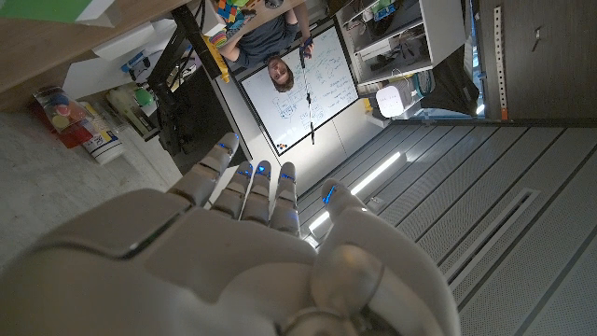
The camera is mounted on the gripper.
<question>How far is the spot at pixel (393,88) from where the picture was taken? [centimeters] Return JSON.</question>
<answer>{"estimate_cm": 202}</answer>
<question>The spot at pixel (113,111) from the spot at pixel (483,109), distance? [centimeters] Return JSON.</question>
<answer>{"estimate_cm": 295}</answer>
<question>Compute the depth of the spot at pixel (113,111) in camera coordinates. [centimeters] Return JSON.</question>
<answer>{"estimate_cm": 90}</answer>
